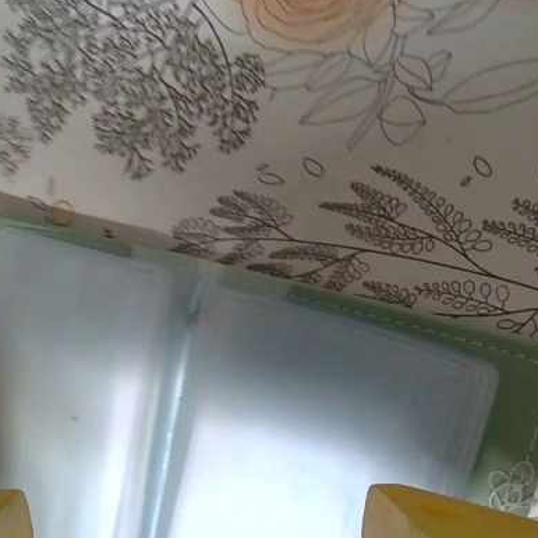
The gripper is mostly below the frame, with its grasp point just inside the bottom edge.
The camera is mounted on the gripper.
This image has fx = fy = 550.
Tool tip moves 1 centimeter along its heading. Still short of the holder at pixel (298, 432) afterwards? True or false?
true

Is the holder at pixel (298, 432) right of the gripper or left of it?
right

